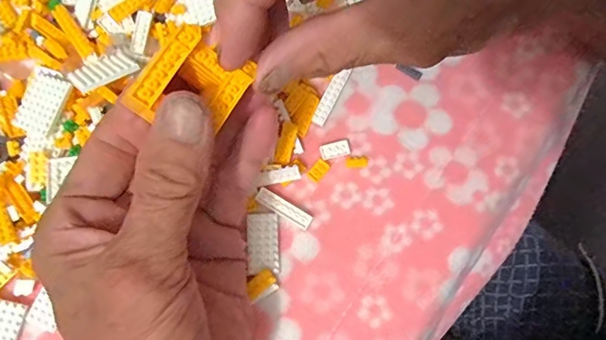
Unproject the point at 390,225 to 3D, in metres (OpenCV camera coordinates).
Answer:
(0.048, 0.030, 0.241)

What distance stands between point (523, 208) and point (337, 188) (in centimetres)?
21.5

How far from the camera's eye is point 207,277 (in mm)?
191

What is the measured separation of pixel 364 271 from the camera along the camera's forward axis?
9.24 inches

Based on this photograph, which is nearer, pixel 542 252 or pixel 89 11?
pixel 89 11

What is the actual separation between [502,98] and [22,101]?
272 mm

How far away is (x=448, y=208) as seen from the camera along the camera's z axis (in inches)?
9.64

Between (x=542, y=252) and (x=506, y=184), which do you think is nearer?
(x=506, y=184)

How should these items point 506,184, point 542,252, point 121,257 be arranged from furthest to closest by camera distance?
point 542,252
point 506,184
point 121,257

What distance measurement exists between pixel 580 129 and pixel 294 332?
0.51m

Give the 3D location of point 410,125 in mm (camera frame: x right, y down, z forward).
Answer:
(62, -26, 256)

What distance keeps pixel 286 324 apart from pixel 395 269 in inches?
2.53

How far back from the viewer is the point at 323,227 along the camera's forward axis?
240mm

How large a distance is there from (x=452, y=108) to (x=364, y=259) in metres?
0.10

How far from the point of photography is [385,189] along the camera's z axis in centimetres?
24.6

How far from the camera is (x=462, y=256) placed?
9.50 inches

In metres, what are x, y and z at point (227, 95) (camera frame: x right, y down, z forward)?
(-0.028, -0.028, 0.166)

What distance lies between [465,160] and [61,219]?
0.668 ft

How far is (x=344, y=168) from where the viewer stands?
0.25m

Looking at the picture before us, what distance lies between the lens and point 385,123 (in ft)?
0.84

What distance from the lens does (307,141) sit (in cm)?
25.3

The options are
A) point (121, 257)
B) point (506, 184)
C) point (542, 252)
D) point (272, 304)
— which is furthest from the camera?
point (542, 252)

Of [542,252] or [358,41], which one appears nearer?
[358,41]
